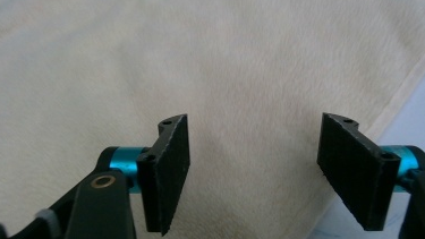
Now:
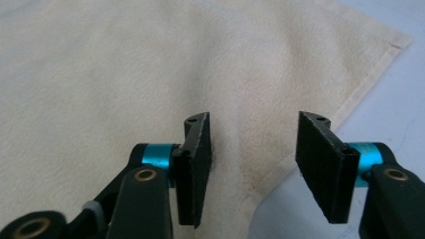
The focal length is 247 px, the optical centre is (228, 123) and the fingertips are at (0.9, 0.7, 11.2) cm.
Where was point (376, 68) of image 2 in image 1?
out of view
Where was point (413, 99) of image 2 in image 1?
out of view
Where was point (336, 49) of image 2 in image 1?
[388, 24]
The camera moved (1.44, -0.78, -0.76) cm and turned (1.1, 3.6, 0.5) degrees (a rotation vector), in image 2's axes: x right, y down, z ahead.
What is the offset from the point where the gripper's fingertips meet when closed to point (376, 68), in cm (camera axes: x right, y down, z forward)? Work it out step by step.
Match in image 1: out of view, so can't triangulate
Estimated depth ~ 14.4 cm
Right of the camera = (x - centre x) * depth / focal length = (376 - 228) * 14.4 / 247 = 8.6 cm
Down from the camera = (y - centre y) * depth / focal length = (68 - 123) * 14.4 / 247 = -3.2 cm
Offset = (right, down, depth) - fingertips = (8.6, -3.2, 14.4) - (0.9, 0.7, 11.2) = (7.7, -3.9, 3.2) cm
Between the fingers? no
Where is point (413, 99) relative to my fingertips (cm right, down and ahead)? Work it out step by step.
Match in image 1: out of view, so can't triangulate
Estimated depth ~ 13.2 cm
Right of the camera = (x - centre x) * depth / focal length = (413 - 228) * 13.2 / 247 = 9.9 cm
Down from the camera = (y - centre y) * depth / focal length = (99 - 123) * 13.2 / 247 = -1.3 cm
Offset = (right, down, depth) - fingertips = (9.9, -1.3, 13.2) - (0.9, 0.7, 11.2) = (9.0, -2.0, 2.0) cm
Between the fingers? no
